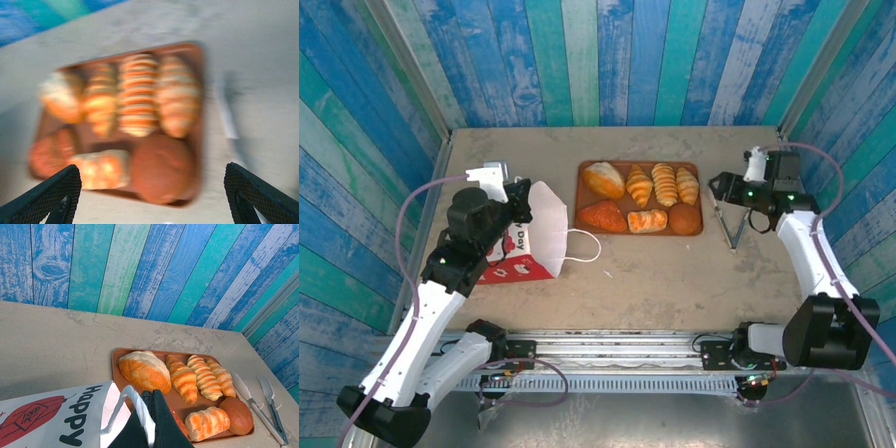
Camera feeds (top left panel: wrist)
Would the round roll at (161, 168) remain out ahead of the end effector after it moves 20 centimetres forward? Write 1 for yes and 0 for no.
0
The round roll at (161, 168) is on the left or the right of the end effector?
right
